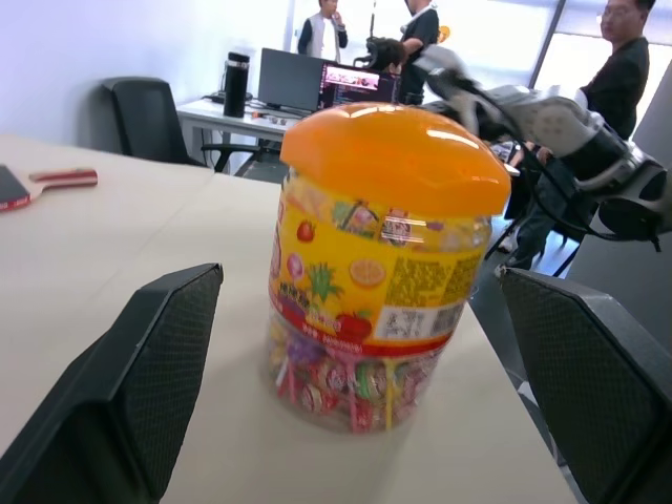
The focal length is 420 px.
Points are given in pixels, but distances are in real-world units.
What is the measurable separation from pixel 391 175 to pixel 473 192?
0.131ft

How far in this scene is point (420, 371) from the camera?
0.251m

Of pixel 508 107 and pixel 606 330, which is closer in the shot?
pixel 606 330

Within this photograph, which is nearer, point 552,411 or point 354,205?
point 552,411

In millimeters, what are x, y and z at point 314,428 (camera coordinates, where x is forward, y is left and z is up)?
(286, 15, -122)

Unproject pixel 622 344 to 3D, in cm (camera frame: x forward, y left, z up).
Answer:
(6.3, -4.4, -1.4)

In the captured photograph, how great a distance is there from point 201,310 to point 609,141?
43.5 cm

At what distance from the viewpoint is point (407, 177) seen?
0.652ft

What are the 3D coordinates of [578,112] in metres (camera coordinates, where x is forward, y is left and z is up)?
(0.379, -0.224, 0.130)

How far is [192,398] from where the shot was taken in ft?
0.258

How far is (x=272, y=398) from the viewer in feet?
0.991

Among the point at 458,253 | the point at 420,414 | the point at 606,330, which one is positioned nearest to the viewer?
the point at 606,330

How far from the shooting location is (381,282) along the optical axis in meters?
0.216

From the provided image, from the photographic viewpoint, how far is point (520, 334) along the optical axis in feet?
0.302

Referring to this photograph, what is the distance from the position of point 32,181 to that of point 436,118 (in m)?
0.561

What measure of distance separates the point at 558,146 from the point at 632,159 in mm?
70

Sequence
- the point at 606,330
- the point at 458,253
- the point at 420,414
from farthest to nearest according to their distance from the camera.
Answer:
the point at 420,414, the point at 458,253, the point at 606,330

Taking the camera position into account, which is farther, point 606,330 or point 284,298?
point 284,298

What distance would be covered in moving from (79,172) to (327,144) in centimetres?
51.6

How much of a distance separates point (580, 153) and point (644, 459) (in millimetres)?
410

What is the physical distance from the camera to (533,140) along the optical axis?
1.332 feet

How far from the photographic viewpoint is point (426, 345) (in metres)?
0.236

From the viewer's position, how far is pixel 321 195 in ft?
0.725
